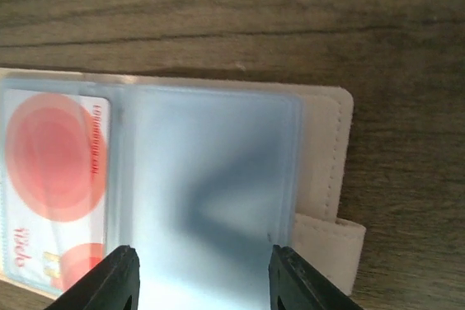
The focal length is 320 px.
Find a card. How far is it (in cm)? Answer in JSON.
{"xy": [55, 133], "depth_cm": 13.3}
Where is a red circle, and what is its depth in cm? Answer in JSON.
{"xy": [49, 157], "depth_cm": 13.5}
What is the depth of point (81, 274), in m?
0.14
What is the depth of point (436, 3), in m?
0.09
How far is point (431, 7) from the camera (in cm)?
8.9
